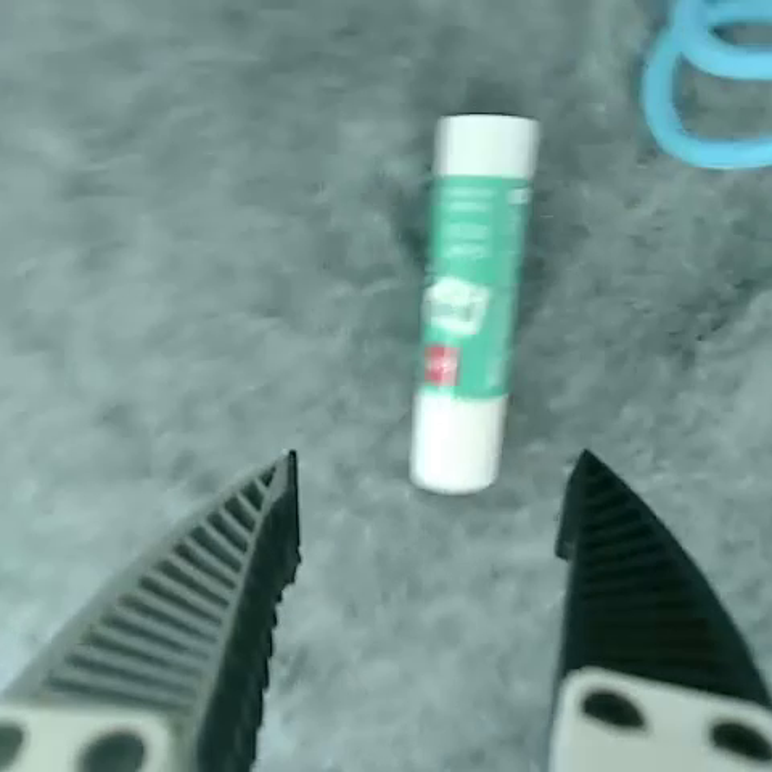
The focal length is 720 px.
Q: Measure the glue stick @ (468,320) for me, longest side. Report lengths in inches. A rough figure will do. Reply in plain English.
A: 3 in end to end.
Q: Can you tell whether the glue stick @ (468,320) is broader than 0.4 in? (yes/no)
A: yes
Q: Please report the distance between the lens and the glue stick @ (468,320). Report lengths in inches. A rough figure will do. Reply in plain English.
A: 6 in.
